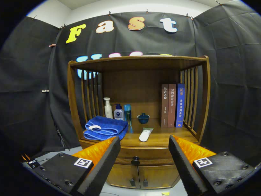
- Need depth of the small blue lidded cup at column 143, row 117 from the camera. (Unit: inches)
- Around 23.5 in.
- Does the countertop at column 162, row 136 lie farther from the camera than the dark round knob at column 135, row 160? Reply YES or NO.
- YES.
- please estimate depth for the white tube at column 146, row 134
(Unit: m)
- The depth is 0.434 m.
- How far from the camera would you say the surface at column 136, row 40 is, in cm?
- Maybe 97.0 cm.
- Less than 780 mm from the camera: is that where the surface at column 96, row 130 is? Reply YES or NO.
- YES.
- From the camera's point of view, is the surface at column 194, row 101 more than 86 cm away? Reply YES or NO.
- NO.
